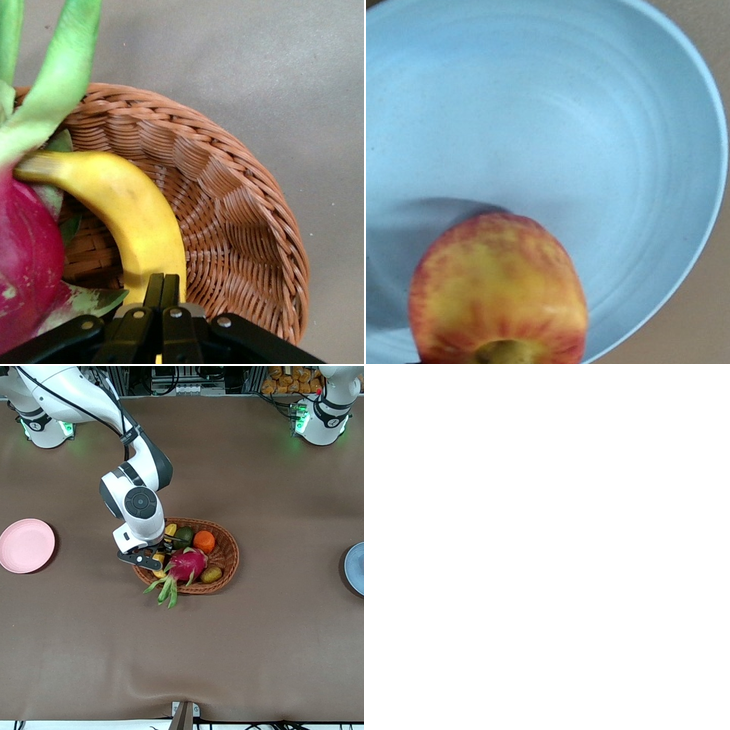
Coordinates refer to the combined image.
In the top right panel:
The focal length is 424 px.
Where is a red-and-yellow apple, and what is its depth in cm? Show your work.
Location: (498, 311)
Edge pixels: (415, 341), (577, 276)
Size in the image = sqrt((577 - 415)^2 + (341 - 276)^2) = 175 px
Physical size ≈ 6.5 cm
Distance from the camera = focal length * physical size / size in the image = 424 * 6.5 / 175 = 15.7 cm
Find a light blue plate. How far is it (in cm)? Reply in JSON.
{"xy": [475, 99], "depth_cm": 15.5}
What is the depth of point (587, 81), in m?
0.159
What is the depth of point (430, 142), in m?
0.160
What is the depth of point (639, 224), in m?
0.206
